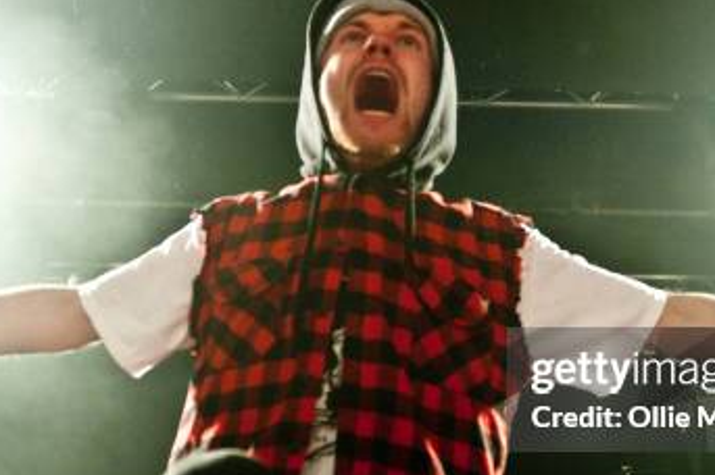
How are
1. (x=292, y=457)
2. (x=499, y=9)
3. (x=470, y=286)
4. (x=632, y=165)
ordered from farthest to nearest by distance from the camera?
(x=632, y=165) > (x=499, y=9) > (x=470, y=286) > (x=292, y=457)

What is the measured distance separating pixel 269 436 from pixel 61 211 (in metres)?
3.97

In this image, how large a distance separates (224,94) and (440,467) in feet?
11.1

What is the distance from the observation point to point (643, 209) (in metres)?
4.62

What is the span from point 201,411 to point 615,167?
150 inches

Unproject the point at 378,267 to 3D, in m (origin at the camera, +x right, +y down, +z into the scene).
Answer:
(0.04, 0.06, 1.42)

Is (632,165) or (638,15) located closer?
(638,15)

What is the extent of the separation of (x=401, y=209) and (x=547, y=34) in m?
2.68

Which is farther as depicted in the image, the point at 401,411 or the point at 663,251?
the point at 663,251

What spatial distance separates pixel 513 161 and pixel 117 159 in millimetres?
2400

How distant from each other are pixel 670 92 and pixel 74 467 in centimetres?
435

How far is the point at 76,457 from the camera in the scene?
4.96 m

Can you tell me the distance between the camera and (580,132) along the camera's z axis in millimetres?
4372

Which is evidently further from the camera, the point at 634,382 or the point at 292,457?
the point at 634,382

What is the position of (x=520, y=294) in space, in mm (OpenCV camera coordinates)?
(330, 116, 1506)

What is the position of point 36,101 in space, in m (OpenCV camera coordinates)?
(-1.76, -0.75, 4.24)

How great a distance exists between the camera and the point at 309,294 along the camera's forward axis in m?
1.37

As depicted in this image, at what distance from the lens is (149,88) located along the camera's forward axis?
425 centimetres

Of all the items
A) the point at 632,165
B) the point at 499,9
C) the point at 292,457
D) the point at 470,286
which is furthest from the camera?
the point at 632,165

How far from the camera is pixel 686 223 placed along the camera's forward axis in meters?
4.66

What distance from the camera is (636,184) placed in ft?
15.1

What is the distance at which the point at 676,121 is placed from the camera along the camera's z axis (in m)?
4.25

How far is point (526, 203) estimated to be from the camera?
4.72 meters
